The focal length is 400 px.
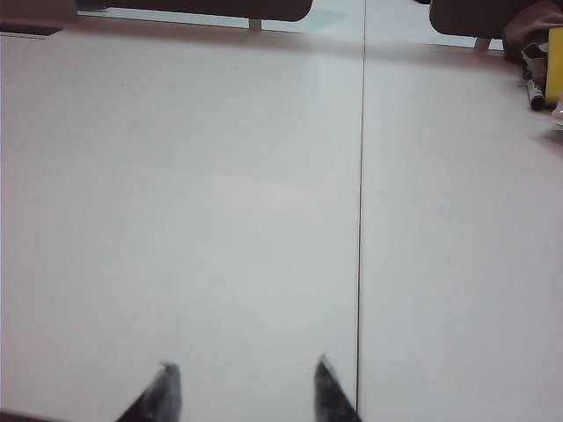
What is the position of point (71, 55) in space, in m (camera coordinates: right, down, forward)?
(-0.318, -0.228, 0.595)

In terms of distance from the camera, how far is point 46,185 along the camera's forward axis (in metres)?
0.342

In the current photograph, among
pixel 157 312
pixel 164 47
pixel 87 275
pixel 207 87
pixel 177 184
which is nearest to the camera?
pixel 157 312

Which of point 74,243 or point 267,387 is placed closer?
point 267,387

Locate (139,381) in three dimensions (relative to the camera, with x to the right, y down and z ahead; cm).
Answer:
(-7.7, 9.0, 21.0)

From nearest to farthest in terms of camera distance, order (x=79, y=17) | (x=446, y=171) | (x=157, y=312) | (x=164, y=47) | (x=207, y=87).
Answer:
(x=157, y=312)
(x=446, y=171)
(x=207, y=87)
(x=164, y=47)
(x=79, y=17)

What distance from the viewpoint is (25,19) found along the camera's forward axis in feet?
2.440

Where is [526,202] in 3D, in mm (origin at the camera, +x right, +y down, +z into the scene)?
(210, -6, 352)

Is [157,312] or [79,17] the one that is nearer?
[157,312]

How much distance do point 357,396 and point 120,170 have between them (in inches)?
10.91

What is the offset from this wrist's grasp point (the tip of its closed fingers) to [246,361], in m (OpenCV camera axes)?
(-0.013, 0.047, 0.126)

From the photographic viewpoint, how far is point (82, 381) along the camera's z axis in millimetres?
209

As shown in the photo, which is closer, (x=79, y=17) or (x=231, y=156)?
(x=231, y=156)

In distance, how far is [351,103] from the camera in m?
0.505

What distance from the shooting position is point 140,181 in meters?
0.352

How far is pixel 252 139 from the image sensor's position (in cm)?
42.1

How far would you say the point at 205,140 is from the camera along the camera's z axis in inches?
16.35

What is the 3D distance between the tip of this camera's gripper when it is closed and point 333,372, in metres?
0.137

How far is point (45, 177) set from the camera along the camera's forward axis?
1.149ft

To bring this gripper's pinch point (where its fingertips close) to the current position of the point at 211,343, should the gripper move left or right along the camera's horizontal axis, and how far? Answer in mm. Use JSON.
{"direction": "left", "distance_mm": 34}

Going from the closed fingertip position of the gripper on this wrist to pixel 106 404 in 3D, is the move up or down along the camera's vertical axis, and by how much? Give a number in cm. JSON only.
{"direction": "down", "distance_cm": 6.0}

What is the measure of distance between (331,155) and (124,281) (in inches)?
9.03

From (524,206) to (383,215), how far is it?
0.418ft

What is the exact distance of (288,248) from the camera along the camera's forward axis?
11.57 inches

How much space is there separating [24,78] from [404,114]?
488mm

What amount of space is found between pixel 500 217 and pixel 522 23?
1.507 feet

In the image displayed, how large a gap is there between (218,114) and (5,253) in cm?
26.0
